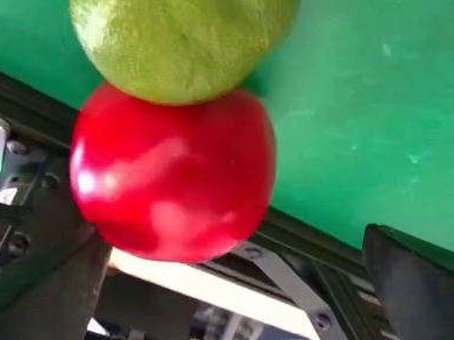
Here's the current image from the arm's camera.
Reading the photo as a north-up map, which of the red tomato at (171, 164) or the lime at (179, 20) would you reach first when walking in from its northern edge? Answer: the lime
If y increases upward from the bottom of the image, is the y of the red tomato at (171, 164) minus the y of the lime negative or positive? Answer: negative
